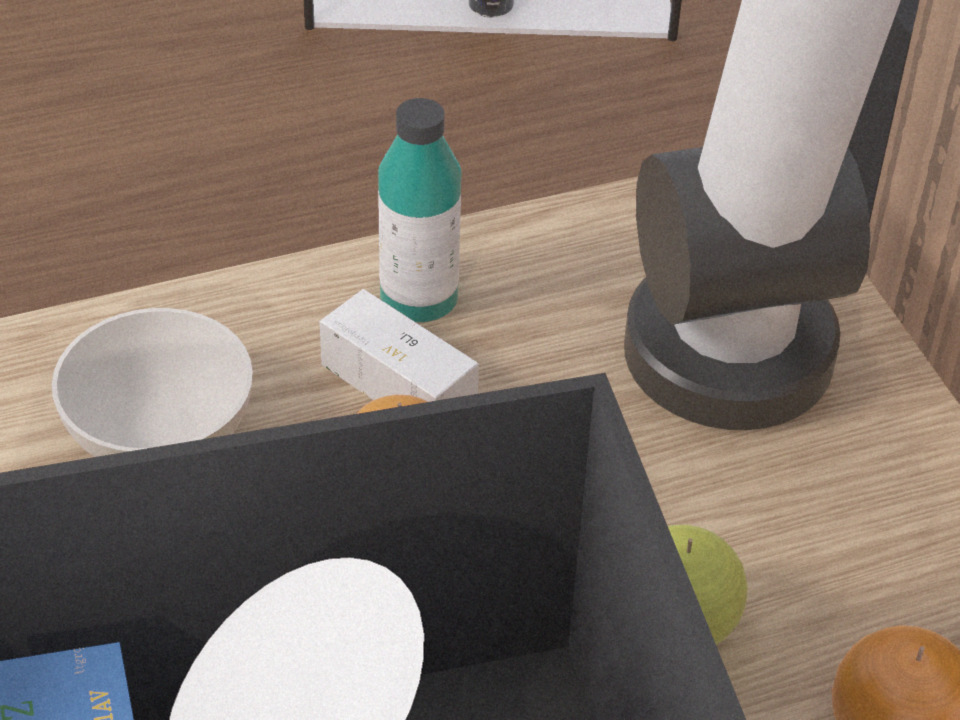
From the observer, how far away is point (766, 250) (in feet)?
3.863

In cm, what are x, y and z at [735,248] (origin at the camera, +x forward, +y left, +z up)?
(117.3, -15.1, 6.6)

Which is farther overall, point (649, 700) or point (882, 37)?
point (882, 37)

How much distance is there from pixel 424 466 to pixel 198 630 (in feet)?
0.516

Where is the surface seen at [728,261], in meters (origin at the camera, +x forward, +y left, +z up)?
(1.174, -0.147, 0.058)

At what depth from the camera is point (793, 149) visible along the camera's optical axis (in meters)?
1.102

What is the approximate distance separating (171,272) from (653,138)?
0.657 meters

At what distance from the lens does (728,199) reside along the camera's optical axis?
3.792ft

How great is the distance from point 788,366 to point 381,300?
0.276 meters

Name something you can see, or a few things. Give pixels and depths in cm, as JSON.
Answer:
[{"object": "box", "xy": [392, 353], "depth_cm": 124.6}, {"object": "bowl", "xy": [151, 381], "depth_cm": 126.7}]

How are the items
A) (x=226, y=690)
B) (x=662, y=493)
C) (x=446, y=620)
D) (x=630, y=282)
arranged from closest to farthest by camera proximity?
(x=226, y=690) → (x=446, y=620) → (x=662, y=493) → (x=630, y=282)

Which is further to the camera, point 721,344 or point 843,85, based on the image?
point 721,344

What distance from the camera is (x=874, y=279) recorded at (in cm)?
159.6

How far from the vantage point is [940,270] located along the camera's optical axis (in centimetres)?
149.0

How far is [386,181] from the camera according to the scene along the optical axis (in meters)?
1.253

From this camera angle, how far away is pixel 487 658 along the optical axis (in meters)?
1.128

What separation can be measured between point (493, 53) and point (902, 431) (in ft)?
5.057

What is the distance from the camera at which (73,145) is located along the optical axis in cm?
255.8
